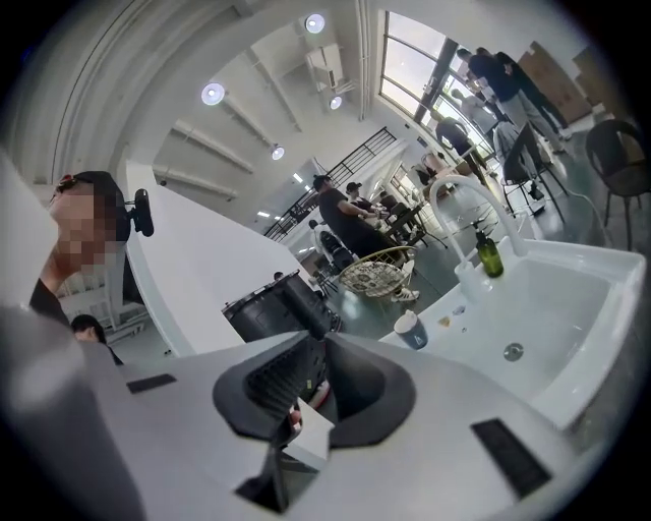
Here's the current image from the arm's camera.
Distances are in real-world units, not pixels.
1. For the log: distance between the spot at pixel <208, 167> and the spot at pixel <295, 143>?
3.13 m
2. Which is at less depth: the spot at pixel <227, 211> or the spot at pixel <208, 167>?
the spot at pixel <208, 167>
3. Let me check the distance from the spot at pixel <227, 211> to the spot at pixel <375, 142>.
6.32 m
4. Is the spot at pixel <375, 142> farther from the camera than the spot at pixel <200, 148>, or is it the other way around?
the spot at pixel <375, 142>
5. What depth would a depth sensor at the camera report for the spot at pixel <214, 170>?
4.08 m
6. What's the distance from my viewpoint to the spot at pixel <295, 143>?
4.81 m
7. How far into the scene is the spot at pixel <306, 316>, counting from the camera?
1.72 m
